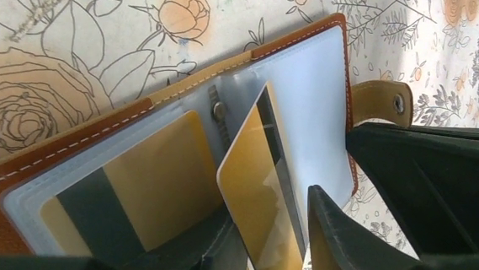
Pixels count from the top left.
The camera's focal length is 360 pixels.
| the gold credit card seen at (252, 175) lateral offset from jaws (meters; positive means right) | -0.008 |
